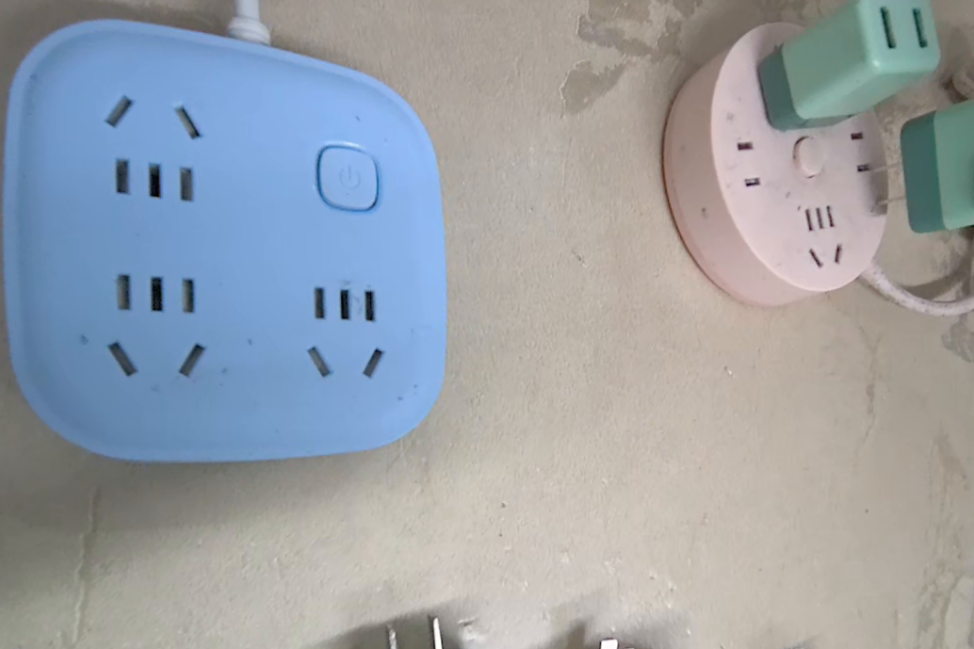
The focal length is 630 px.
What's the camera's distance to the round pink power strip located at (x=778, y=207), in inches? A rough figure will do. Close to 10 in.
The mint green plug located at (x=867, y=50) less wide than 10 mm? No
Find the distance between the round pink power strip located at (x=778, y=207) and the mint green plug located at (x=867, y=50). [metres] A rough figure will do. About 0.06 m, straight-line.
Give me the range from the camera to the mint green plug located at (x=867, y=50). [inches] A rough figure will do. I'd estimate 9 in.
